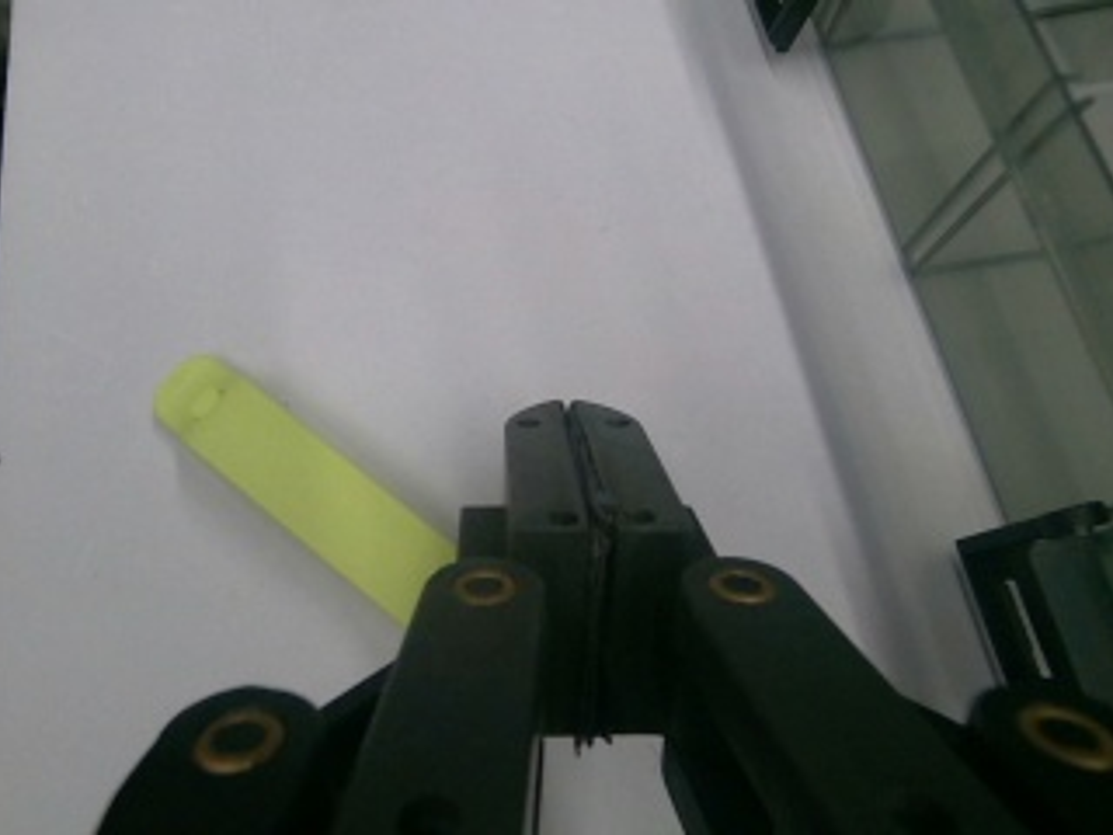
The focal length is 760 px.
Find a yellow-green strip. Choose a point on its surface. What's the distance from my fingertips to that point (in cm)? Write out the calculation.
Where the fingertips would meet: at (559, 461), depth ≈ 11.2 cm
Yellow-green strip: at (227, 419), depth ≈ 11.3 cm
Ahead = object depth - fingertip depth = 11.3 - 11.2 = 0.1 cm
Right of the fingertips ≈ -4.9 cm
Down from the fingertips ≈ -0.6 cm
Distance = √(ahead² + right² + down²) = √(0.1² + (-4.9)² + (-0.6)²) = 4.9 cm
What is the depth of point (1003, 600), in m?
0.10
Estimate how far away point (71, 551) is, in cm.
11.6
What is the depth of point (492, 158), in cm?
13.6
